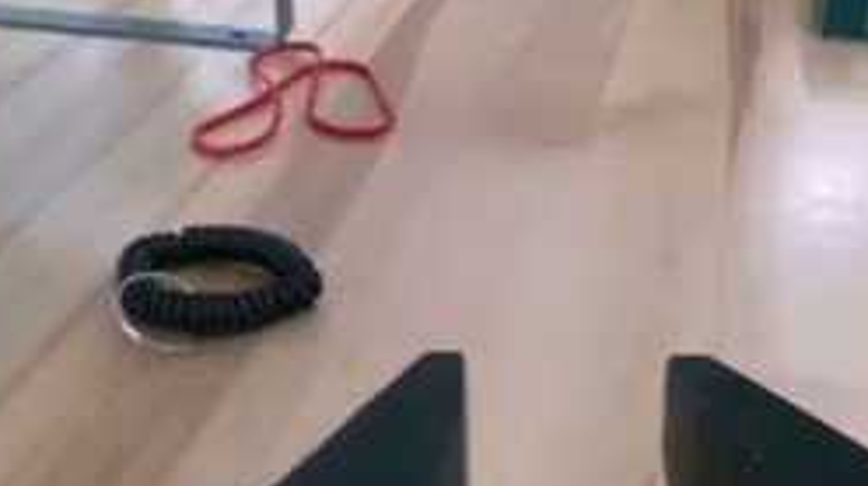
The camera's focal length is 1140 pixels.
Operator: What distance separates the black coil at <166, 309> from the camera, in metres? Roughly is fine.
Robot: 0.29 metres
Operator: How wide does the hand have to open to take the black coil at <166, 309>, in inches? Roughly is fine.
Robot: 2 inches
